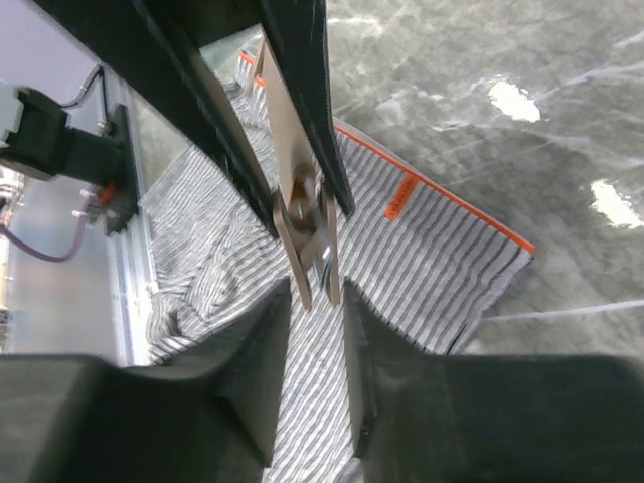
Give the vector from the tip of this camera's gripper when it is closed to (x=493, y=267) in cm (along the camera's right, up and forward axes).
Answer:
(8.7, 0.5, 4.7)

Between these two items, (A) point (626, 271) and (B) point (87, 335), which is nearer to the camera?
(A) point (626, 271)

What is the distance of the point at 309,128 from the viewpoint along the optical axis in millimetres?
123

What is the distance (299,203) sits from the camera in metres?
0.163

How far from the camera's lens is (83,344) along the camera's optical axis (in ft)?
1.645

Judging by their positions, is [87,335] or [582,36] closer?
[582,36]

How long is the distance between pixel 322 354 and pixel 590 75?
207 mm

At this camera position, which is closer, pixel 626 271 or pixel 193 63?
pixel 193 63

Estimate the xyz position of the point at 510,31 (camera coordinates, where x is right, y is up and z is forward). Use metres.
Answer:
(0.099, 0.113, 0.213)

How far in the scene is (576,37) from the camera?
0.191 meters

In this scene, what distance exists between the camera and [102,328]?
0.473m

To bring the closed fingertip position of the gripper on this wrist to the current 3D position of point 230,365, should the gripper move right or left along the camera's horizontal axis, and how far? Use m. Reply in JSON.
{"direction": "left", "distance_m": 0.018}

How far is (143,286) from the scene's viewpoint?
0.429 meters

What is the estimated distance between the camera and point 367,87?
0.273 m

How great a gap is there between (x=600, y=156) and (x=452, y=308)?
0.097 meters

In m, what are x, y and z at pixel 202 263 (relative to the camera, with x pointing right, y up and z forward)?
(-0.115, -0.021, 0.359)

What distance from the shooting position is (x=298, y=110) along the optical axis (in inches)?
4.67

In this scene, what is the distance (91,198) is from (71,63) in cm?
30.1

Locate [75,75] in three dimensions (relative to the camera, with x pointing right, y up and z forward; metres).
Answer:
(-0.457, 0.295, 0.705)

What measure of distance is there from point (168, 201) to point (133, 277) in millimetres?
100

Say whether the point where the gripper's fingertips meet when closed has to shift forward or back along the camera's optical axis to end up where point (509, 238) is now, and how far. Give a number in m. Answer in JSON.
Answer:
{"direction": "forward", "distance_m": 0.044}

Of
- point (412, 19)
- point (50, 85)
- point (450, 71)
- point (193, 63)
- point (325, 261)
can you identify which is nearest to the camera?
point (193, 63)

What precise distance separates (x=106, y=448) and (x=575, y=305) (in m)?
0.183

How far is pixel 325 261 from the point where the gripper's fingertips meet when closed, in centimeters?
1.2

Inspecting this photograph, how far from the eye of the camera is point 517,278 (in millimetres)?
188

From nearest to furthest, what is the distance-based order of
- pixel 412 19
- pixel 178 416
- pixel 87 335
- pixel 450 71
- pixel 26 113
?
pixel 178 416, pixel 450 71, pixel 412 19, pixel 26 113, pixel 87 335
